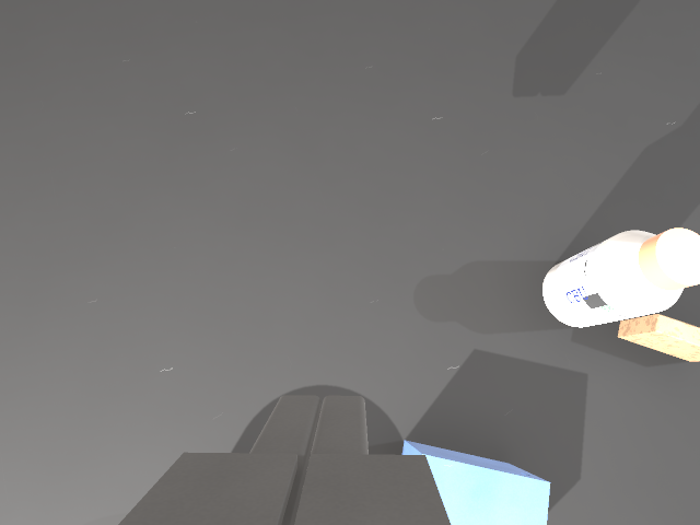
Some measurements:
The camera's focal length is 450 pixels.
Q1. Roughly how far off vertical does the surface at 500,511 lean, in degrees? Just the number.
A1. 90

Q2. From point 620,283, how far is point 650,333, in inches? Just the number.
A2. 2.7

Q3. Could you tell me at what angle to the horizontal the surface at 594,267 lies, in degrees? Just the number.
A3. 90

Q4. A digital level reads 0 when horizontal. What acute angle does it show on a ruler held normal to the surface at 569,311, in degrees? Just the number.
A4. 0

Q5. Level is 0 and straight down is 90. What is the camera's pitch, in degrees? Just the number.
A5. 75

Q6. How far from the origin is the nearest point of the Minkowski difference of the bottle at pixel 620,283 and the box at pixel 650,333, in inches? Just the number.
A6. 0.4

